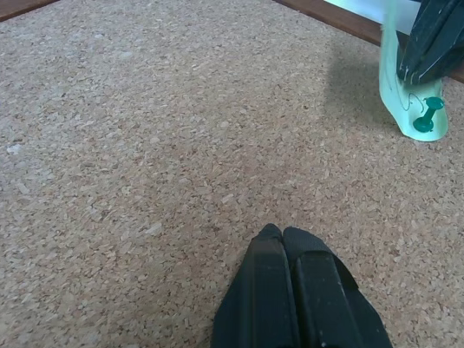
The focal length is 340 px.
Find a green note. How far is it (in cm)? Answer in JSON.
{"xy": [403, 99], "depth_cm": 14.5}
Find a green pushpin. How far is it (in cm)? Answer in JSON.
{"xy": [422, 123], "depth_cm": 14.1}
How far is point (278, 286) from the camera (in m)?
0.068
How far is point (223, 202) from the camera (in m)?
0.113
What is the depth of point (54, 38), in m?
0.159
